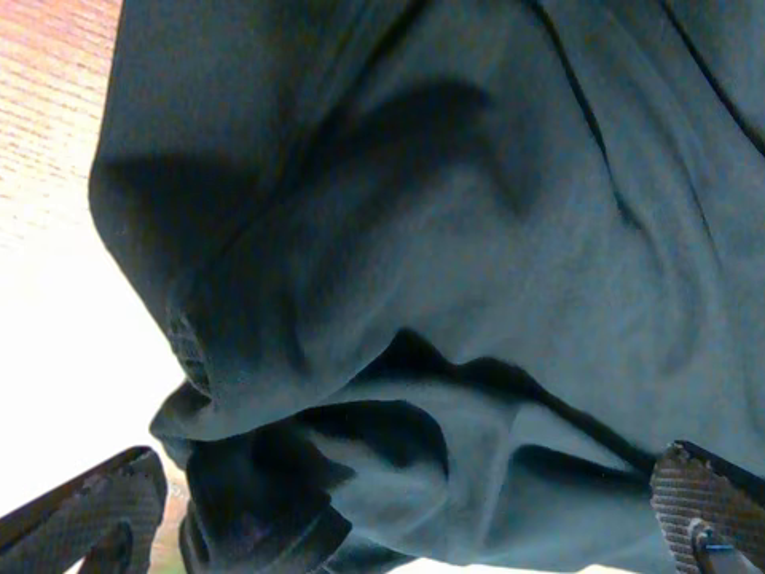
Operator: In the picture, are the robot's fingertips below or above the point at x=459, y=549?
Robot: above
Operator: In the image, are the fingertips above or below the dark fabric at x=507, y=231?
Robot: below
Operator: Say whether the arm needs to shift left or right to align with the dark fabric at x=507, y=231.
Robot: right
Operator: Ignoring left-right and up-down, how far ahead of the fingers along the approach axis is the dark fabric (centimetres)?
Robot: 10.5
